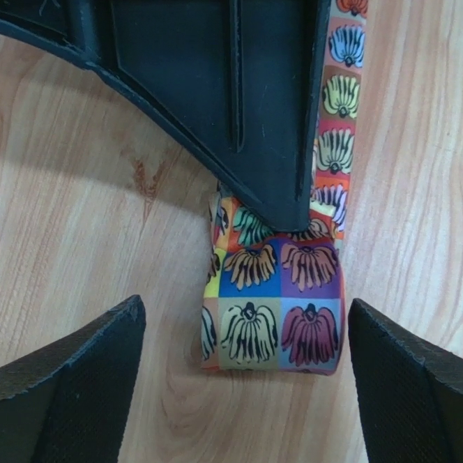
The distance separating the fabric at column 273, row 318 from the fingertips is 2 centimeters.
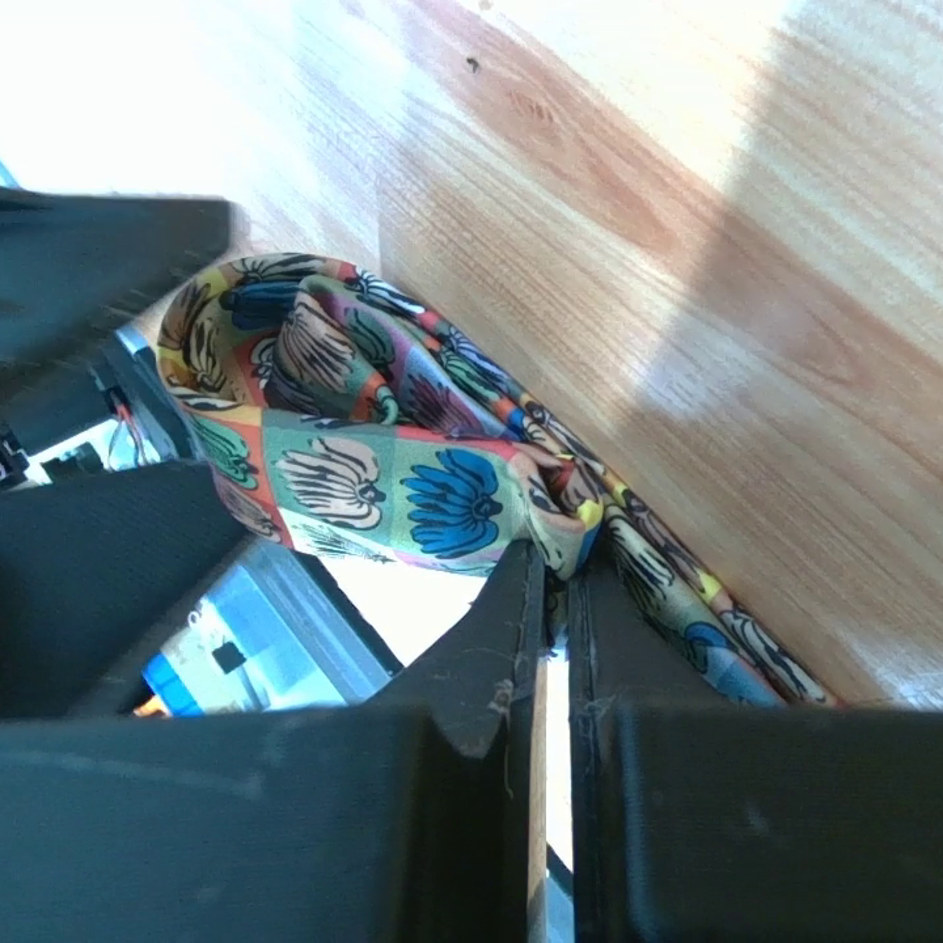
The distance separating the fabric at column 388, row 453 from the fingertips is 4 centimeters.
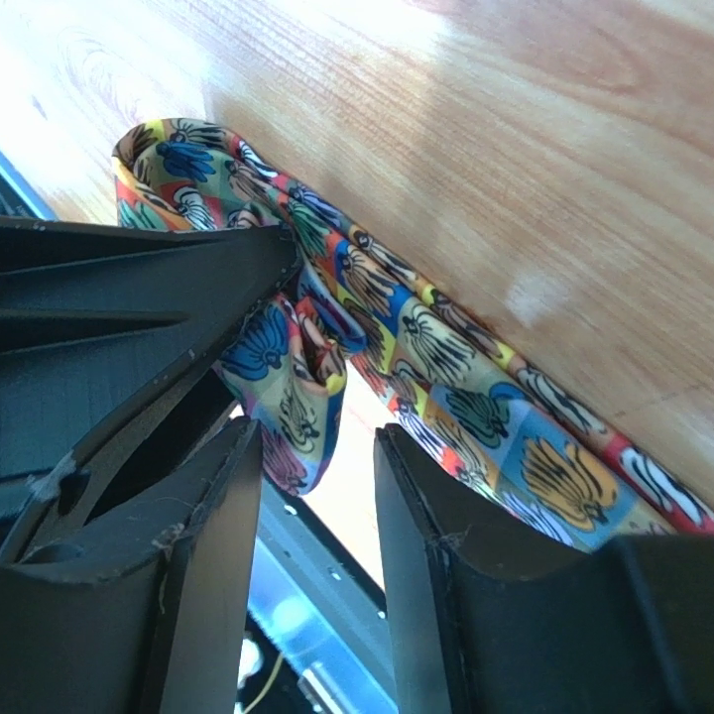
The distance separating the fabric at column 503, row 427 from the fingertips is 4 centimeters.
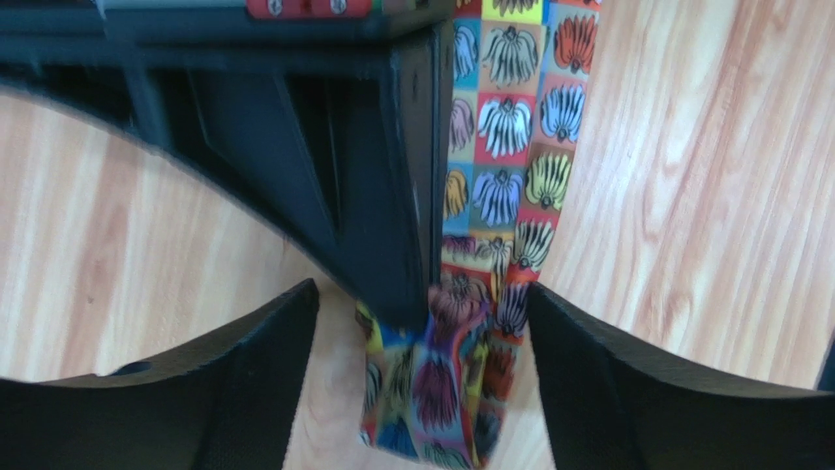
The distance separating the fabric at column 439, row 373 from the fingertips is 3 centimeters.
